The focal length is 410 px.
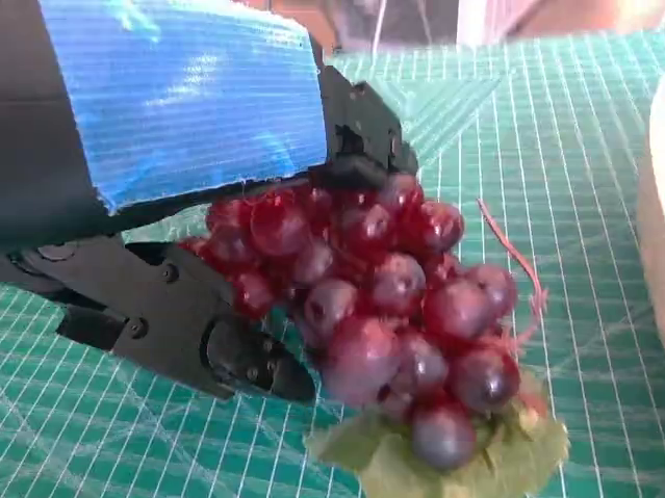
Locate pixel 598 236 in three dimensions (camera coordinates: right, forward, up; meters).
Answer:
(0.109, 0.165, 0.005)

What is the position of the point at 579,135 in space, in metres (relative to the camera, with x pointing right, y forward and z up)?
(0.126, 0.207, 0.058)

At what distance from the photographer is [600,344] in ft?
0.446

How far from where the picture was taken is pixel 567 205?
0.586ft

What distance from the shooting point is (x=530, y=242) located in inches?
6.66

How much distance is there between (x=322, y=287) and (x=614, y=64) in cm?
24.8

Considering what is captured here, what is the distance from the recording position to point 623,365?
0.427 ft

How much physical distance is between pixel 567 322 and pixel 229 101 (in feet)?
0.446

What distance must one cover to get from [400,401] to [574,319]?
0.261 ft

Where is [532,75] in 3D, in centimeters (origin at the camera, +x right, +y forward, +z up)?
(12.3, 25.1, 10.7)

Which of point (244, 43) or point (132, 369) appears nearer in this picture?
point (244, 43)

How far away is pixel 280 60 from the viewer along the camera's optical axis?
72mm

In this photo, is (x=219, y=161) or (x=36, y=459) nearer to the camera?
(x=219, y=161)

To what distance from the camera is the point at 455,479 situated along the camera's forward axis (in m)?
0.103

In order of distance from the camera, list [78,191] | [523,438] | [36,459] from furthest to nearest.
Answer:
1. [36,459]
2. [523,438]
3. [78,191]

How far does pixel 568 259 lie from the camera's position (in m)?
0.160

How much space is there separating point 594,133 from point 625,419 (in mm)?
147

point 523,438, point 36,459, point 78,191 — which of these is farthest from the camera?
point 36,459

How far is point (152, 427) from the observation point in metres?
0.144

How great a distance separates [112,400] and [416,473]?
0.116 metres

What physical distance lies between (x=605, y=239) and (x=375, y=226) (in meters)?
0.109

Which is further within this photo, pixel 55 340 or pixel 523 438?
pixel 55 340

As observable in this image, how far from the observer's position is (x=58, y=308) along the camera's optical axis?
190 mm
